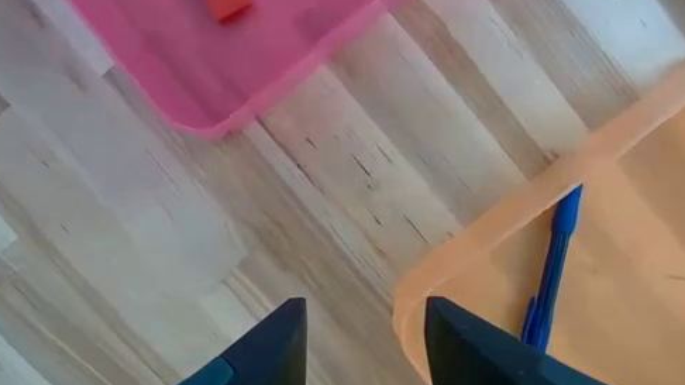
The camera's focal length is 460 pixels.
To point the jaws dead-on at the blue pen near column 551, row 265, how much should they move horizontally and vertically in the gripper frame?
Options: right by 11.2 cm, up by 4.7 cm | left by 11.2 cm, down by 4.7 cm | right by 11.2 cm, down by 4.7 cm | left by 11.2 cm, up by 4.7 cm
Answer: right by 11.2 cm, down by 4.7 cm
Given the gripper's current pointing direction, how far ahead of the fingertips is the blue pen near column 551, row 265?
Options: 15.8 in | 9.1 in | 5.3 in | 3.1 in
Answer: 5.3 in
